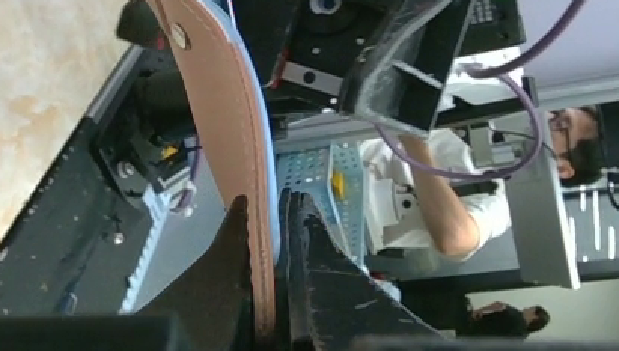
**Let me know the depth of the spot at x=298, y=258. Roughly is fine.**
About 0.11 metres

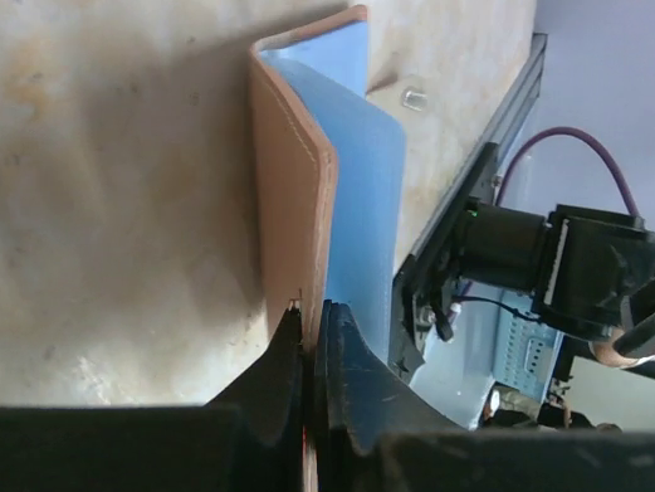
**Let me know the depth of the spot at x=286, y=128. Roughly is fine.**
About 0.12 metres

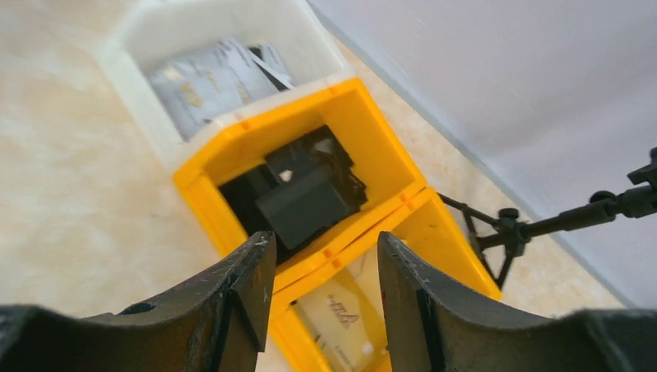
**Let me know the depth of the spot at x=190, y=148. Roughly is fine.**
About 0.27 metres

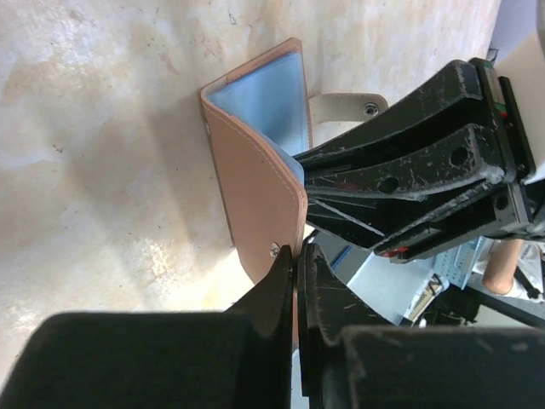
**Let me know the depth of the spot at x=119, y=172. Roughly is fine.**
About 0.15 metres

